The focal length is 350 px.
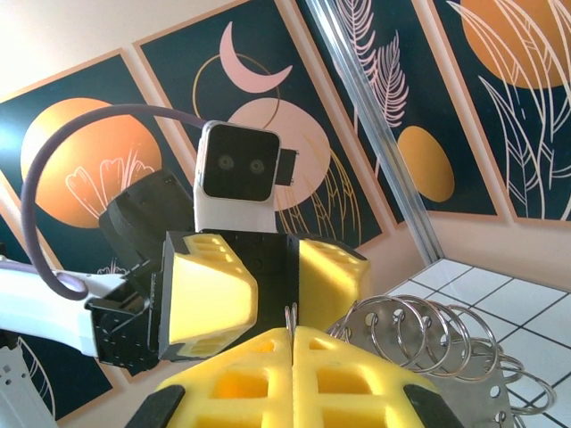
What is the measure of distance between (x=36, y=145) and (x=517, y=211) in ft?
2.930

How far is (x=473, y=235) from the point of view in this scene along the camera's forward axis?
2.382 ft

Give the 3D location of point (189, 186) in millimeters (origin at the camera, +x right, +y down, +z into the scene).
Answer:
(-206, -66, 757)

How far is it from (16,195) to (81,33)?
1.128 ft

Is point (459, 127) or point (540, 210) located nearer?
point (540, 210)

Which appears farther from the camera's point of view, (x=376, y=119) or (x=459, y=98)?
(x=376, y=119)

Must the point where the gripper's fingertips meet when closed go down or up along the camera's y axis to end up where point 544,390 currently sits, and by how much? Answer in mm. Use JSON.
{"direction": "down", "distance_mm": 171}

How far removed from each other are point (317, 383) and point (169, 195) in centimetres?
22.3

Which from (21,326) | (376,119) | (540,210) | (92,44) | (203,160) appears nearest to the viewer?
(203,160)

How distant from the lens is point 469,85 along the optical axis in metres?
0.551

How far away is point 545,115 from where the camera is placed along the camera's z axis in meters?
0.464

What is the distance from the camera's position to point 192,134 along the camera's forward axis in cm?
75.2

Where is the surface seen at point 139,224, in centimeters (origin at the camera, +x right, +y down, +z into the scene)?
(-10.4, 0.5, 25.1)

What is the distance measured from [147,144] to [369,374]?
29.67 inches

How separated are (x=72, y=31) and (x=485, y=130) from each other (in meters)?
0.783

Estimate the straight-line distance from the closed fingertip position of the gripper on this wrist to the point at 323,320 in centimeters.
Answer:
7.1

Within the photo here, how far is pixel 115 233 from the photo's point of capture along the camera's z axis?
10.65 inches

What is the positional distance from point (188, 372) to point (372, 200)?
81.9cm

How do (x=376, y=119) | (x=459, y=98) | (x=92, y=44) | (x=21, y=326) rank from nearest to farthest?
(x=21, y=326), (x=459, y=98), (x=92, y=44), (x=376, y=119)

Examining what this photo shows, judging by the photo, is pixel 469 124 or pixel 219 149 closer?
pixel 219 149

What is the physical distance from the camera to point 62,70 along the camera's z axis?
2.245ft

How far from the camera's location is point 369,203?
0.851 m

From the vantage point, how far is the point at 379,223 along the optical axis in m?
0.859

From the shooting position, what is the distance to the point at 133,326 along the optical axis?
269mm

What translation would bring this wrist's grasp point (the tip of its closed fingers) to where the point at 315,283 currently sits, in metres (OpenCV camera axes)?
(0.013, -0.003, 0.078)

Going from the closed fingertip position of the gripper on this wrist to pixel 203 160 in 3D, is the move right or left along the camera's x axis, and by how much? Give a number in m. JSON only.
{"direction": "left", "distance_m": 0.047}

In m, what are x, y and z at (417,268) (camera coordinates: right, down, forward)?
(0.333, 0.129, 0.887)
